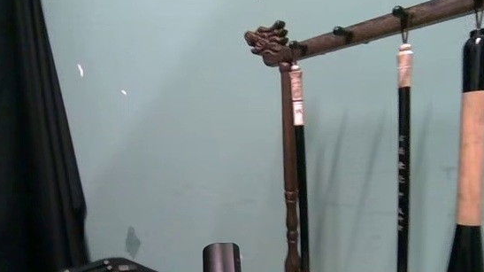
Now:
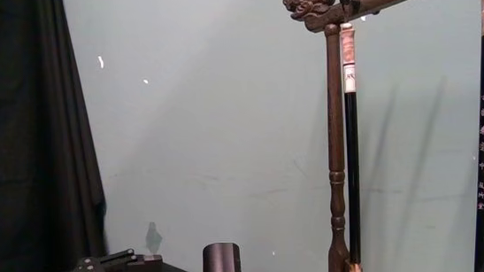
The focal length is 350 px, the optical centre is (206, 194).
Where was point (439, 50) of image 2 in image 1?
[381, 82]
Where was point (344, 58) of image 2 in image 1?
[293, 95]
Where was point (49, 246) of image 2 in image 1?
[31, 250]
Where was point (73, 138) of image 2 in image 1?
[54, 144]
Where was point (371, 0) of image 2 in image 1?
[315, 45]
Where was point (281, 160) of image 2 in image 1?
[249, 173]
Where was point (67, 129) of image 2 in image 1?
[48, 135]
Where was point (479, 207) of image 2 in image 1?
[399, 229]
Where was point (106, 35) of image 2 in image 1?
[86, 45]
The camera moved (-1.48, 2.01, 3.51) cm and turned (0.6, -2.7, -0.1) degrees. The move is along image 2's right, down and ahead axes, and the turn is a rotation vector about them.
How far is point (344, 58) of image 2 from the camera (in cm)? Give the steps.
Match in image 1: (293, 95)
Lens distortion: small
Without the rotation = (293, 95) rotated by (-0.6, 2.7, 0.1) degrees = (311, 98)
Disparity in y = 98 - 58 = 40 px
Pixels from centre = 98 - 194 = -96 px
Depth = (focal length × move down - pixels from centre × move ahead) / disparity = (350 × 2.01 - (-96) × 3.51) / 40 = (703.5 - (-336.96)) / 40 = 1040.46 / 40 = 26.0 cm
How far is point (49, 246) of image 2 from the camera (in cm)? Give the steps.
Match in image 1: (31, 250)
Lens distortion: small
Without the rotation = (31, 250) rotated by (-0.6, 2.7, 0.1) degrees = (51, 252)
Disparity in y = 252 - 246 = 6 px, too small to triangulate
Depth ≈ 88.6 cm
